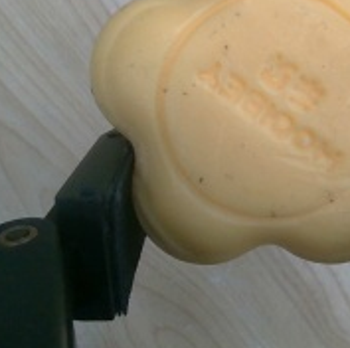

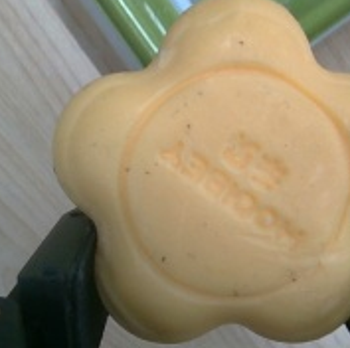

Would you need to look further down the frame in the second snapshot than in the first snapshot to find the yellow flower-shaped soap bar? Yes
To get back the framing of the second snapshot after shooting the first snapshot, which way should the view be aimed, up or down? Up
